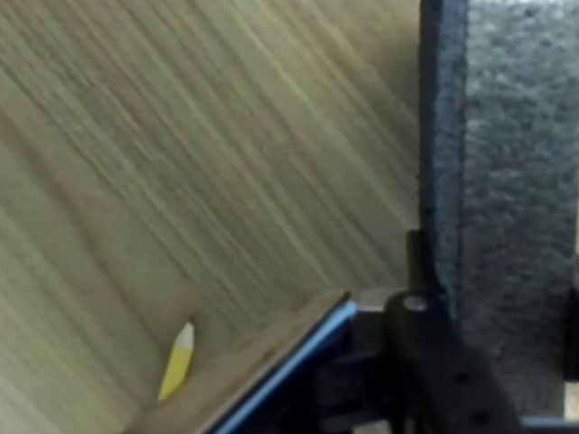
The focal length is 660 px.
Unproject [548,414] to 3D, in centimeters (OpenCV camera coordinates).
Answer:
(5.6, 4.3, 13.7)

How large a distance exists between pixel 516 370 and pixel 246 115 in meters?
0.14

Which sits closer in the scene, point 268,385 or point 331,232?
point 268,385

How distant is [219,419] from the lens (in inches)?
3.80

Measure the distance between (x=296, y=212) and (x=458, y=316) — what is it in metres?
0.13

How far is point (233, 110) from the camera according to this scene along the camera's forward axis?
237 millimetres

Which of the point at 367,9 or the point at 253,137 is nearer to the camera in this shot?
the point at 367,9

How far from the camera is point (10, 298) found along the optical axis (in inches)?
11.10

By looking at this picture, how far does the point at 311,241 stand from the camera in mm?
245

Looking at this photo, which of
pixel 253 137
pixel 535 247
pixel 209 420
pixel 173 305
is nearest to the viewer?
pixel 209 420

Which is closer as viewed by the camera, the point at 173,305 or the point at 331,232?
the point at 331,232

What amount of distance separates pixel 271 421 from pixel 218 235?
157 mm

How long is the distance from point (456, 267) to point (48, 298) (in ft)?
0.63

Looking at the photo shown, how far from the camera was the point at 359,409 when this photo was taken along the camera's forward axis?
0.12 meters

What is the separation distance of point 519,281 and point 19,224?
20.3cm

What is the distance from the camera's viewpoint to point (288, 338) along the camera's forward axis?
11.4cm

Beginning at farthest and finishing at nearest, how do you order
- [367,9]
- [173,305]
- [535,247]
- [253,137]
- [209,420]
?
[173,305] → [253,137] → [367,9] → [535,247] → [209,420]

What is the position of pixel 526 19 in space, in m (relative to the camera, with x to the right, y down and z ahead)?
(0.048, -0.040, 0.129)

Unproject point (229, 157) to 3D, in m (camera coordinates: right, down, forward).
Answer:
(-0.021, -0.021, 0.243)

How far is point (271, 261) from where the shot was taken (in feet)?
0.82

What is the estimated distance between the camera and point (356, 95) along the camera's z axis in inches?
8.85

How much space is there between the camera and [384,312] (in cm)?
12.4
